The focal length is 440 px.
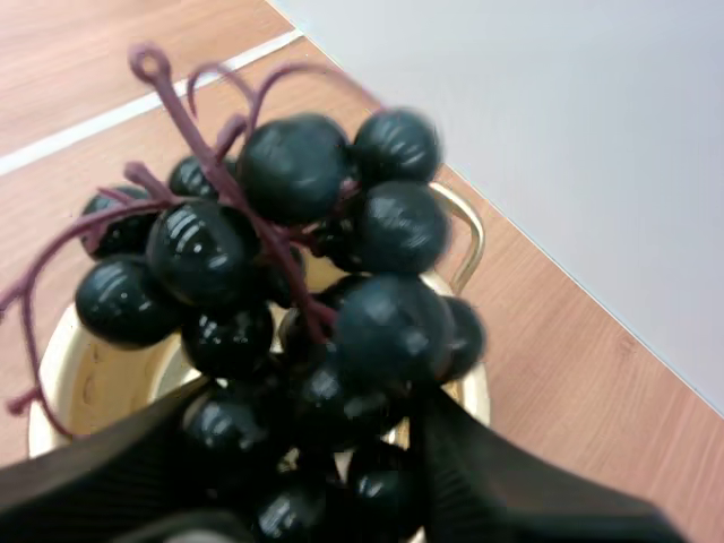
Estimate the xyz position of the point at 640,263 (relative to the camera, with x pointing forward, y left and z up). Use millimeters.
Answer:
(258, -164, 8)

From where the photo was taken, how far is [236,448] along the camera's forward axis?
0.10 m

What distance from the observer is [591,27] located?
0.20 metres

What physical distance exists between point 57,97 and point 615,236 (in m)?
0.36

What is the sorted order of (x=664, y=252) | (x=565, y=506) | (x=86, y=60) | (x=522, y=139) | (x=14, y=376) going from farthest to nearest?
(x=86, y=60) → (x=522, y=139) → (x=664, y=252) → (x=14, y=376) → (x=565, y=506)

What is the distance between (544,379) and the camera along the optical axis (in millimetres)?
264

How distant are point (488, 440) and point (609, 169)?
207mm

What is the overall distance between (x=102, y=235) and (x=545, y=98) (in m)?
0.23

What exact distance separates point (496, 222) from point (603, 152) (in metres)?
0.09

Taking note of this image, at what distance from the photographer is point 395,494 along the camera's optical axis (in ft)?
0.32

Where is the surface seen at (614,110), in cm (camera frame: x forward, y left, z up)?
(21.8, -12.6, 8.3)

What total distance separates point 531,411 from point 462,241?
0.12 meters

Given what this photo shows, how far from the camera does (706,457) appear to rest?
0.26 metres

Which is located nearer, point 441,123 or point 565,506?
point 565,506

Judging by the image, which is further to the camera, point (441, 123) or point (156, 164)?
point (441, 123)

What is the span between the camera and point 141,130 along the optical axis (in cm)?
28.3

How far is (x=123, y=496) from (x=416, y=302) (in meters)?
0.07

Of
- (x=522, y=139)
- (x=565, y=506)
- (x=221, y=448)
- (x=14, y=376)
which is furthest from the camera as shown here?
(x=522, y=139)

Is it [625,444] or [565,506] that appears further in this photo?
[625,444]

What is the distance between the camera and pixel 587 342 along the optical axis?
0.28 metres

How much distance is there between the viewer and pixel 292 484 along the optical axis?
0.10 metres

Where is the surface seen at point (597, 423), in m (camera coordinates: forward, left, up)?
(0.258, -0.138, -0.088)

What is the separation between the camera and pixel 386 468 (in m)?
0.10
